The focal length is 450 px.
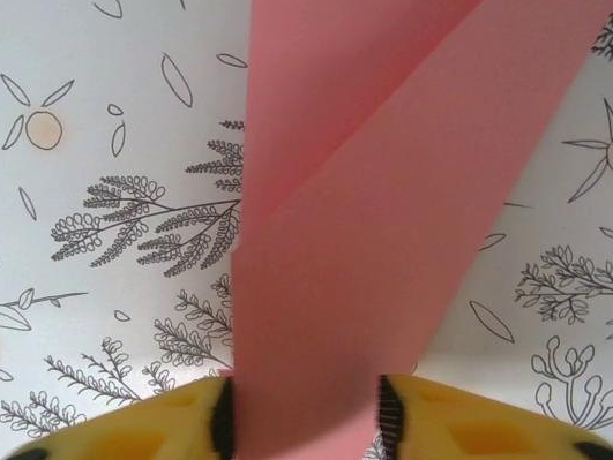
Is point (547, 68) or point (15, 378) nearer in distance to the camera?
point (547, 68)

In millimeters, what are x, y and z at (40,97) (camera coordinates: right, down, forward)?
(-63, -32, 105)

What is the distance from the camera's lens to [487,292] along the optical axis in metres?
0.10

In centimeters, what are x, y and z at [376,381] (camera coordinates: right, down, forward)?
(1.6, 3.5, 10.3)

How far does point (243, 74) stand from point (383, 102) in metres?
0.03

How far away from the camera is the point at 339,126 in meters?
0.10

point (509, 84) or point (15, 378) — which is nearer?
point (509, 84)

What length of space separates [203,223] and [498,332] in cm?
7.4

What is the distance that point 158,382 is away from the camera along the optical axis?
0.375 ft

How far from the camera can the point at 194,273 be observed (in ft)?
0.36

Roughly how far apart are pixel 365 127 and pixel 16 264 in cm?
9.3

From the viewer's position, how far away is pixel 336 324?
0.10 metres

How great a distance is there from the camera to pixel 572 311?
10.4 centimetres

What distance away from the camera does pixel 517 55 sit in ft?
0.30

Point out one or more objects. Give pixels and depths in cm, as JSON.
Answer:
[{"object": "plane", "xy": [391, 179], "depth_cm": 9.5}]

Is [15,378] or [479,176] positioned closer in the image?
[479,176]

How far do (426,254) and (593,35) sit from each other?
58mm

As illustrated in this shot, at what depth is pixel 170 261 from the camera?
0.11 metres
